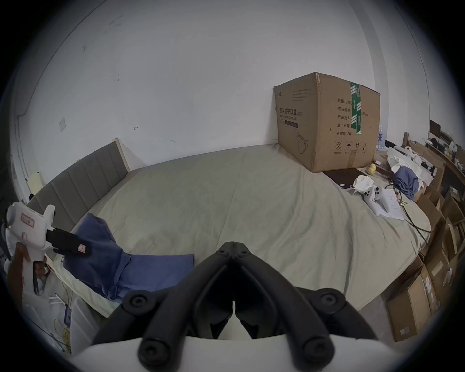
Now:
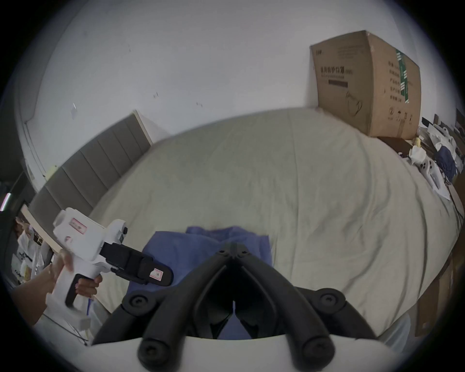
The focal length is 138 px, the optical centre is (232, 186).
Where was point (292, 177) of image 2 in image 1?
[224, 214]
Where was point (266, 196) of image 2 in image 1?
[202, 228]
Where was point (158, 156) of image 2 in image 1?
[132, 186]
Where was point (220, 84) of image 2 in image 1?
[190, 123]
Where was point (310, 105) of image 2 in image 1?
[269, 143]
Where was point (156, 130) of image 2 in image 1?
[134, 159]
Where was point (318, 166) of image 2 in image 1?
[248, 205]
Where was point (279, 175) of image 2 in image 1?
[215, 213]
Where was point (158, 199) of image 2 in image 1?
[130, 225]
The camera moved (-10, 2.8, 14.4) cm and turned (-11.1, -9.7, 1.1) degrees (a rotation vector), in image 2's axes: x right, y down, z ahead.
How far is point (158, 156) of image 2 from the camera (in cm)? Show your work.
Match in image 1: (132, 186)
Lens distortion: too large to triangulate
Estimated depth ≈ 75.2 cm
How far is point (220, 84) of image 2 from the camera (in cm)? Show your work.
Match in image 1: (190, 123)
Lens distortion: too large to triangulate
Estimated depth ≈ 82.4 cm
